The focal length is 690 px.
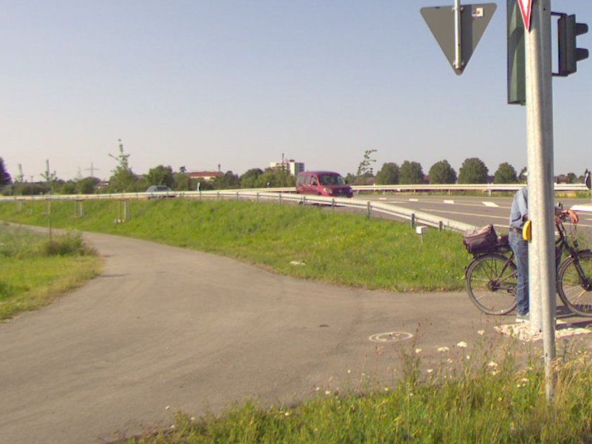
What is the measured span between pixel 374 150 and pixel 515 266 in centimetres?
5618

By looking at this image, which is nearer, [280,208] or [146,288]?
[146,288]

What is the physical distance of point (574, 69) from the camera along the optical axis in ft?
22.2

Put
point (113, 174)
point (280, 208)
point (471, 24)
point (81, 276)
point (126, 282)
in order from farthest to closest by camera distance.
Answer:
point (113, 174) → point (280, 208) → point (81, 276) → point (126, 282) → point (471, 24)

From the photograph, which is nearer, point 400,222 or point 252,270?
point 252,270

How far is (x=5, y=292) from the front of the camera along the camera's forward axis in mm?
12395

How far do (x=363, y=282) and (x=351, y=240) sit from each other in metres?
8.78

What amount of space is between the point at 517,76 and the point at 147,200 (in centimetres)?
5411

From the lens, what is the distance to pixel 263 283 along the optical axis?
12.2 meters

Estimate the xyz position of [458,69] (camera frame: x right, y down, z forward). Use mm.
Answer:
(1730, -1570, 7153)

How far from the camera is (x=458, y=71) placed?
708 cm

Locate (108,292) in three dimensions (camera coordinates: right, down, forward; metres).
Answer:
(-3.04, 1.10, 12.26)

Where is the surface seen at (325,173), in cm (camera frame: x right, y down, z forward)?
(164, -248, 3713)

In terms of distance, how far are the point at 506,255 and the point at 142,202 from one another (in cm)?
5366

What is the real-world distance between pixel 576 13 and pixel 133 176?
52111 mm

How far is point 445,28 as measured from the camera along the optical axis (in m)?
7.20

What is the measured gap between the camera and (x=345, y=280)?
1172cm

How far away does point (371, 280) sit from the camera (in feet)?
37.2

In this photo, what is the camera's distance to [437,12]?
23.7 feet

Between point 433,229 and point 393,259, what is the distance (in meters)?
4.54

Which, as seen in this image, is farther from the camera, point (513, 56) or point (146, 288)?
point (146, 288)

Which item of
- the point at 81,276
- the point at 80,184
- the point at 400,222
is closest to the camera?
the point at 81,276

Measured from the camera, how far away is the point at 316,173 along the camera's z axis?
3713 centimetres
